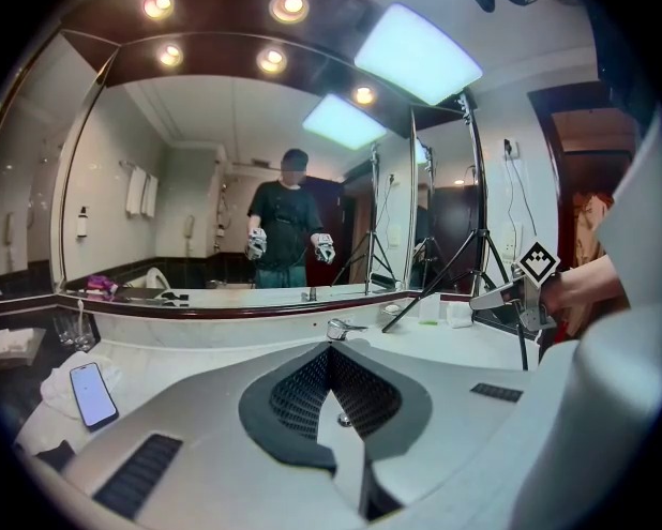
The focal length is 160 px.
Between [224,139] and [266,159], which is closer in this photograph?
[224,139]

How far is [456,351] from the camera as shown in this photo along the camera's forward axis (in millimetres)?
437

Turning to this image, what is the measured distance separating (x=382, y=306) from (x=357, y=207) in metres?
1.830

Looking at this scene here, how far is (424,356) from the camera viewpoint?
0.439 metres

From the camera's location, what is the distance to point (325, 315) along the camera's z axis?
1.748 feet

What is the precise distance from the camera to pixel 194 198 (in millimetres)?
1241

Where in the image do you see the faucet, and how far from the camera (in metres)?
(337, 329), 0.426 metres

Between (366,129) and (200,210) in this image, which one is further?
(200,210)

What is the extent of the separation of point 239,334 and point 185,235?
152.7 centimetres

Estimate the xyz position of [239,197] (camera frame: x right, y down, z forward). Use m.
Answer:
(-1.177, -0.869, 1.807)

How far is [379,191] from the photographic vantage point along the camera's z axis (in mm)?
1170

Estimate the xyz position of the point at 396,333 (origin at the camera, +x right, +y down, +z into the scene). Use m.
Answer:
(0.261, 0.273, 0.588)

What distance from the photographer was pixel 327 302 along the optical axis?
1.755ft

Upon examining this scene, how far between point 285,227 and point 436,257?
0.998m

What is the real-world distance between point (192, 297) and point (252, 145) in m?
1.652

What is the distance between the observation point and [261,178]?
74.15 inches

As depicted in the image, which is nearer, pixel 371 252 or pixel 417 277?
pixel 371 252

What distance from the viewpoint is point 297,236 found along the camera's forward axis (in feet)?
3.615
